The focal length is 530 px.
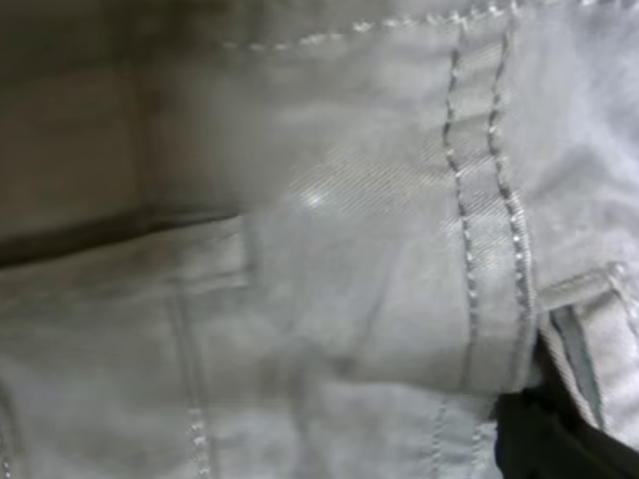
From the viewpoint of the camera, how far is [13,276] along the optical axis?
8.0cm

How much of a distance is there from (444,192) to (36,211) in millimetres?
66

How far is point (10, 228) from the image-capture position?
7.8 cm

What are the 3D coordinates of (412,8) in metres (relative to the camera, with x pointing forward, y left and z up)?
(0.080, -0.014, 0.035)

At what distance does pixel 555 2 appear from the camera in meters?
0.086

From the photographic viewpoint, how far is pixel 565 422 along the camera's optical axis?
83 mm

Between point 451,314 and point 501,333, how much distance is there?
0.034 ft

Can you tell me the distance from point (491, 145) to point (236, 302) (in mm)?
50

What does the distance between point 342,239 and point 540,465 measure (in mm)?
47

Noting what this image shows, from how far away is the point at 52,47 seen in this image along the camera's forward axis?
7.2cm

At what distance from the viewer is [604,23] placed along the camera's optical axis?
0.294 feet

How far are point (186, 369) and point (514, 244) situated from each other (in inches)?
2.38

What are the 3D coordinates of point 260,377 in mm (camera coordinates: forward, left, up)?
(95, 11, -25)

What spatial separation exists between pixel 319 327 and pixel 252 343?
0.039ft

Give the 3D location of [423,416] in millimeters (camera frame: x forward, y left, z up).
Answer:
(105, -20, -34)

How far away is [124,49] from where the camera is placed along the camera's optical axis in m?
0.074

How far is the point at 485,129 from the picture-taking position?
0.292 ft

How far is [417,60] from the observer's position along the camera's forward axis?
0.273 feet
